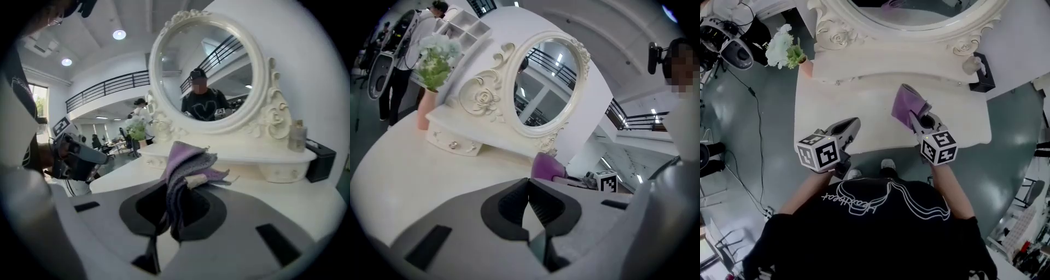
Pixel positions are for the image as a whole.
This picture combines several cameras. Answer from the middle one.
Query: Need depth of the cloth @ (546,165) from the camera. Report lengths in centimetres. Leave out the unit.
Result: 24.9
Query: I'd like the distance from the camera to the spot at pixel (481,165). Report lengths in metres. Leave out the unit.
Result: 0.264
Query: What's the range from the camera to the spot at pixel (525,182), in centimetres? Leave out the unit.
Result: 9.3
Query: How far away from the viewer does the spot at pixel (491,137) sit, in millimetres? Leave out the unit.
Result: 297
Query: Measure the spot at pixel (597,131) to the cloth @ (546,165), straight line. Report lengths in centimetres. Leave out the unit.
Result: 370.3
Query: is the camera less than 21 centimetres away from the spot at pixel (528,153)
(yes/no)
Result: No
